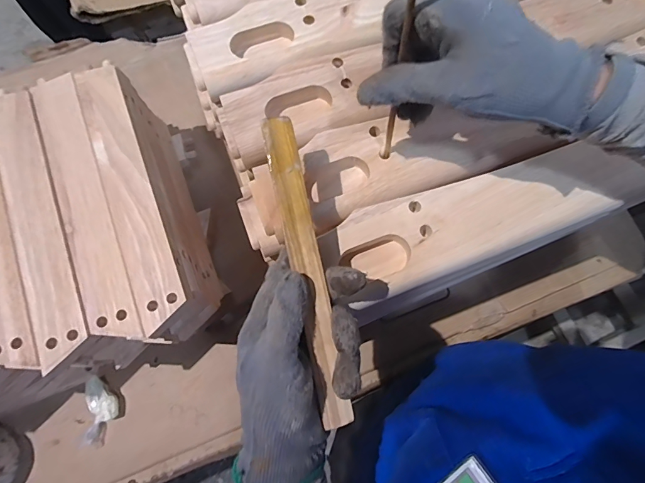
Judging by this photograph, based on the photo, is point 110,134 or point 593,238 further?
point 593,238

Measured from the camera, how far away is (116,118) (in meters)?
0.41

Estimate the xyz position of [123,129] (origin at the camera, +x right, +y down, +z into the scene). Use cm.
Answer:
(-20.2, -11.5, 41.3)

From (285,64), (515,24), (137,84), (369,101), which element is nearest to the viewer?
(515,24)

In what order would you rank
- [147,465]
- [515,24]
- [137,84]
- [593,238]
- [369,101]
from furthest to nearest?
[137,84] → [593,238] → [147,465] → [369,101] → [515,24]

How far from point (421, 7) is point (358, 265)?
0.19 m

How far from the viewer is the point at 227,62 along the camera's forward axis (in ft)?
1.16

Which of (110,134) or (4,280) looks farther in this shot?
(110,134)

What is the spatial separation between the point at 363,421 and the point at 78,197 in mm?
422

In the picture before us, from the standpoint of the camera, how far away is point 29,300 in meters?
0.37

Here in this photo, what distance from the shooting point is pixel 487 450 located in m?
0.24

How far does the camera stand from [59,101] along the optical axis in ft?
1.38

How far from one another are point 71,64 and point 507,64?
66.1cm

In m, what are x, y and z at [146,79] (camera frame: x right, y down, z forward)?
(-0.274, -0.253, 0.631)

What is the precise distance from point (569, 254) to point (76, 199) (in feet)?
1.99

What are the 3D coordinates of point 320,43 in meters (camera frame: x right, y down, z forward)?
(-0.001, -0.179, 0.357)

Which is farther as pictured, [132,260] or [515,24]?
[132,260]

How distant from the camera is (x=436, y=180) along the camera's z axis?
32.9cm

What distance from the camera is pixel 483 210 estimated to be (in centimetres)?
31.6

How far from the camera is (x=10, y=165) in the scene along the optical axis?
15.90 inches

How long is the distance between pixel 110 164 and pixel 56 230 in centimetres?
8.0

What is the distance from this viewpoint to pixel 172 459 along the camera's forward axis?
0.50 meters

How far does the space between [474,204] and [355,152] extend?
0.353 ft
